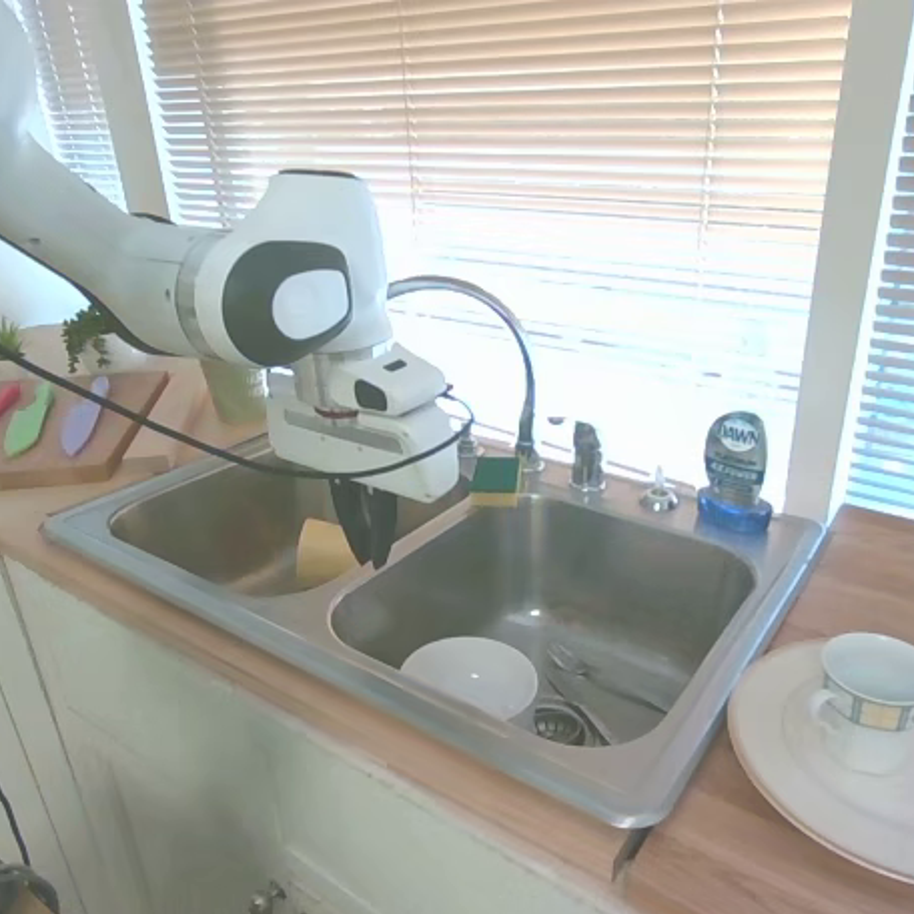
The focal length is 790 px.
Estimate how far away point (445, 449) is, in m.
0.643
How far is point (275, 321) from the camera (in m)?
0.524
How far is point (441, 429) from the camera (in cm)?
63.8
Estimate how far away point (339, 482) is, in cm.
71.5
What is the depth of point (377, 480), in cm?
67.0
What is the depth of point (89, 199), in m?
0.523
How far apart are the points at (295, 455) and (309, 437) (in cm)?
3.4
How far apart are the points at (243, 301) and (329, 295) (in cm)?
6.5
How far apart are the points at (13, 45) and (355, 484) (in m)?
0.425
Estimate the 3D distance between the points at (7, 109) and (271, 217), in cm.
19.6
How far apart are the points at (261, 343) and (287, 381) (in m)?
0.184
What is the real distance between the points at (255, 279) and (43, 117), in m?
0.145
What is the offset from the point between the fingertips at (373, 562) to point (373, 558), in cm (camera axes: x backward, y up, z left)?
2.2, 0.6, -0.4
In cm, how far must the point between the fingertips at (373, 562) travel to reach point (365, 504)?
7.4
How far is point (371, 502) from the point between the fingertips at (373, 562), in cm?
8.0
